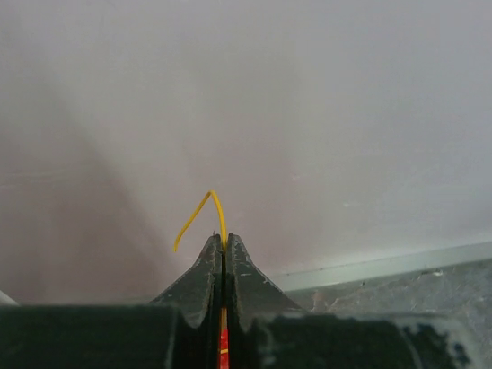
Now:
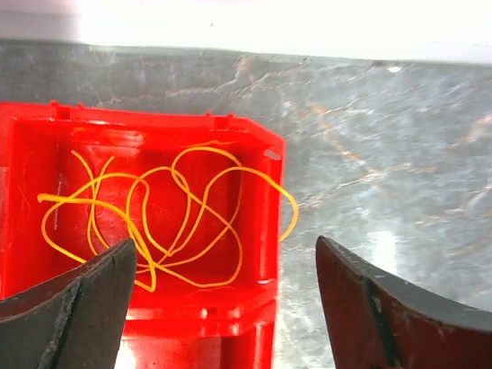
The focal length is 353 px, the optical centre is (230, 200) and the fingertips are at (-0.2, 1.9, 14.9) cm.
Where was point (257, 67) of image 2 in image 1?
[328, 296]
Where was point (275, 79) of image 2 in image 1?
[344, 301]
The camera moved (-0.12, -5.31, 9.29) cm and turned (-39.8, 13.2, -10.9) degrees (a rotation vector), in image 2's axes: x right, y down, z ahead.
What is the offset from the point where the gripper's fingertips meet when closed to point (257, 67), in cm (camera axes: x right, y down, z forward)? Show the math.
Match in image 1: (328, 296)
Lens distortion: small, but the parallax is too slight for a reliable depth
Estimated depth ≈ 29.2 cm
Right of the camera = (x − centre x) × depth ÷ focal length = (257 − 230) × 29.2 ÷ 353 = 2.2 cm
Down from the camera = (y − centre y) × depth ÷ focal length = (67 − 200) × 29.2 ÷ 353 = -11.0 cm
From the fingertips = (right, down, depth) − fingertips = (2.2, -11.0, 29.2) − (-0.2, 1.9, 14.9) = (2.4, -12.9, 14.3) cm
Would the fingertips close on that exact spot? no
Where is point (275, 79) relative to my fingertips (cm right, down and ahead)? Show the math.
Match in image 1: (344, 301)
Lens distortion: small, but the parallax is too slight for a reliable depth
Estimated depth ≈ 29.5 cm
Right of the camera = (x − centre x) × depth ÷ focal length = (275 − 230) × 29.5 ÷ 353 = 3.8 cm
Down from the camera = (y − centre y) × depth ÷ focal length = (79 − 200) × 29.5 ÷ 353 = -10.1 cm
From the fingertips = (right, down, depth) − fingertips = (3.8, -10.1, 29.5) − (-0.2, 1.9, 14.9) = (4.0, -12.0, 14.6) cm
Would the fingertips close on that exact spot? no
